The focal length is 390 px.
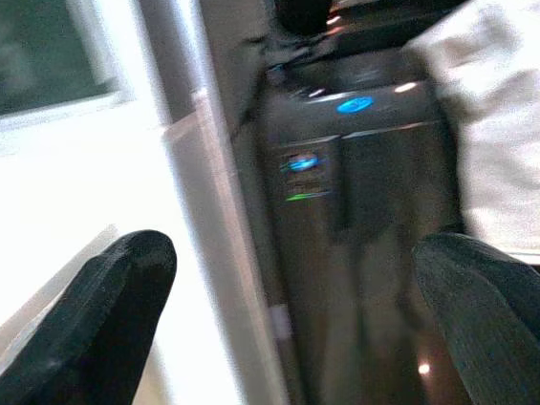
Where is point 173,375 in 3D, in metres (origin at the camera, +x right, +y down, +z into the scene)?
(-0.092, 0.166, 0.370)

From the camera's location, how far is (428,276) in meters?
0.098

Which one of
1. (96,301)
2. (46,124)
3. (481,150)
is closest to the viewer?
(96,301)

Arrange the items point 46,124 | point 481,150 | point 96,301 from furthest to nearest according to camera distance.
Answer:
point 481,150
point 46,124
point 96,301

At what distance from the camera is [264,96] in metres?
0.465

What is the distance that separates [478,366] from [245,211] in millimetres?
410

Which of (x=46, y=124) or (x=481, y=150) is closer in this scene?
(x=46, y=124)

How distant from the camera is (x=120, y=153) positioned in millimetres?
302

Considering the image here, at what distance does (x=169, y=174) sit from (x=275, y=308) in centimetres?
29.5

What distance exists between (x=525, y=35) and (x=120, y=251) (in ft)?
1.355

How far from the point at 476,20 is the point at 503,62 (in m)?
0.052

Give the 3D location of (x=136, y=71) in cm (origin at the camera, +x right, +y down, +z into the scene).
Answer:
(-10.1, -9.9, 29.6)

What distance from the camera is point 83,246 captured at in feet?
0.951

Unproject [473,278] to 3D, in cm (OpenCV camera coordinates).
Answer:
(4.0, 1.5, 7.6)

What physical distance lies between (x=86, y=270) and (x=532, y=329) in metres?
0.078

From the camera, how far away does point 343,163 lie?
1.505ft

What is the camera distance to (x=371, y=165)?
1.500 feet

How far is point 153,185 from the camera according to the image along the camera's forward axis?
1.012ft

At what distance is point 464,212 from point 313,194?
182 millimetres

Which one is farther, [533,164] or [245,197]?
[245,197]

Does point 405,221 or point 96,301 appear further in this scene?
point 405,221

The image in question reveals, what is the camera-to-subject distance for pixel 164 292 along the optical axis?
0.314 ft

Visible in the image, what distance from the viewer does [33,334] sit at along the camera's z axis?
6.0 centimetres
